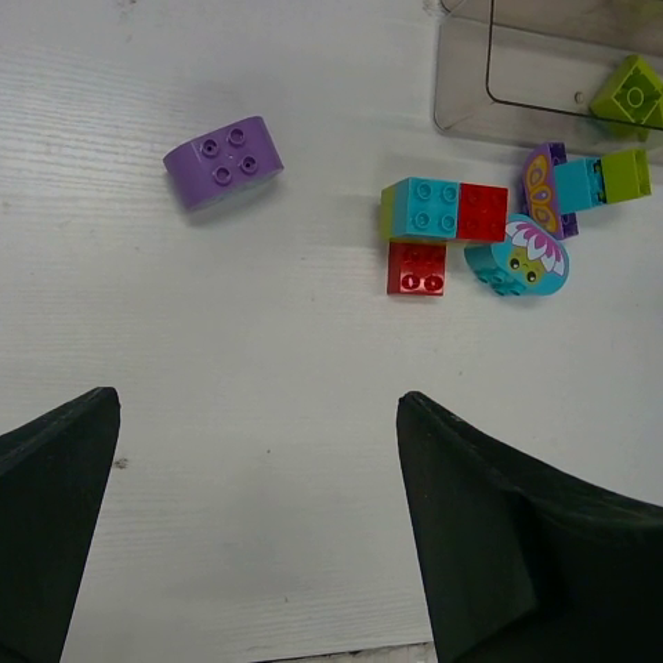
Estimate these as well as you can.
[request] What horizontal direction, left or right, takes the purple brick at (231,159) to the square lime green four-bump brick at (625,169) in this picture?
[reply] right
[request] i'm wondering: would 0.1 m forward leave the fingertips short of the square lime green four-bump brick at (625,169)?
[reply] yes
